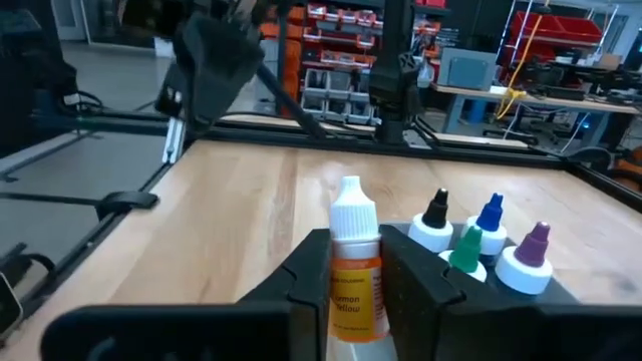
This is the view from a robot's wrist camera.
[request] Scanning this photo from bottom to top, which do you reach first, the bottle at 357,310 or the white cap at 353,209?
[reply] the bottle
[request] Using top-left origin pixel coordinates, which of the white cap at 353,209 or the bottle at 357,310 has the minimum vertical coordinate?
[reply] the white cap
